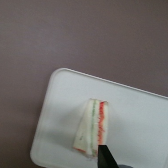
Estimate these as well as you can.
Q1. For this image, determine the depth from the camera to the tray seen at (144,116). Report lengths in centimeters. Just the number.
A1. 45.1

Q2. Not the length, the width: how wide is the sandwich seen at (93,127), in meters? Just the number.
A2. 0.072

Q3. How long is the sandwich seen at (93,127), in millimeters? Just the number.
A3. 149

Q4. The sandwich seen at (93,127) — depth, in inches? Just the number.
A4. 16.8

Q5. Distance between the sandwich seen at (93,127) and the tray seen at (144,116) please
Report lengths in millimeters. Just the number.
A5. 145

